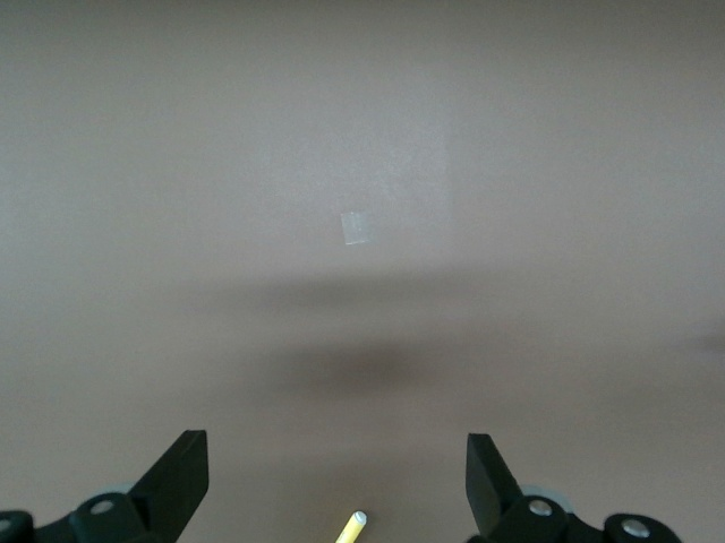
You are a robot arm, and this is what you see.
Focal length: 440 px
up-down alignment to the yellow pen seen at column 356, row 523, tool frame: 0.216 m down
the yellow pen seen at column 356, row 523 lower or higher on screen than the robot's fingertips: lower
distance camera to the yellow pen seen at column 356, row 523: 0.448 m
